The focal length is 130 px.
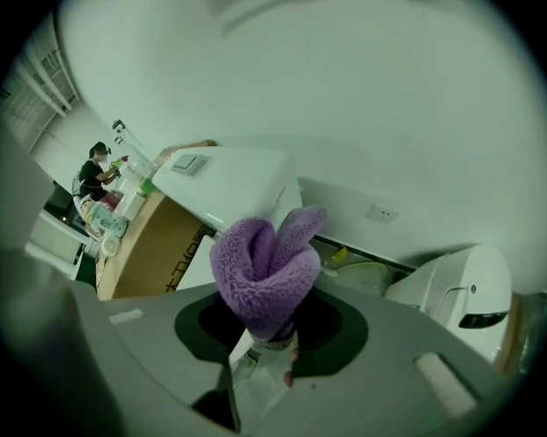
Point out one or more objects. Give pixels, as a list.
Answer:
- purple cloth [265, 265]

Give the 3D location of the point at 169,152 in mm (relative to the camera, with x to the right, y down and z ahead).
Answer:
(-574, -356, 573)

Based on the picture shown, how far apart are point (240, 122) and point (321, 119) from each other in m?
0.221

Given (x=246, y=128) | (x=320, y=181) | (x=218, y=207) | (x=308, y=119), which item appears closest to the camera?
(x=218, y=207)

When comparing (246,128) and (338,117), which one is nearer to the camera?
(338,117)

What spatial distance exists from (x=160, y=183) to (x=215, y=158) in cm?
16.5

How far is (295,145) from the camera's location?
303mm

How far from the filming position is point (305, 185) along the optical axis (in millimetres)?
424

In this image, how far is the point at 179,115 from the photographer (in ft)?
1.196

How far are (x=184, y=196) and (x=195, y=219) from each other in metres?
0.353

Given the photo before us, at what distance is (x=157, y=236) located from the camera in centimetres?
35.7

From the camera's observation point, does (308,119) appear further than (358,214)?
No

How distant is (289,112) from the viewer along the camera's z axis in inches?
9.02

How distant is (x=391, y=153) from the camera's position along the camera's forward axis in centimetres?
19.0

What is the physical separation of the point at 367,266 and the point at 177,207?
0.997m

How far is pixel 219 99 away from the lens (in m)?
0.257

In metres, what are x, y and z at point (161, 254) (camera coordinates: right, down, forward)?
(-0.397, 0.131, 0.386)

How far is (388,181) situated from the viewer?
0.803ft
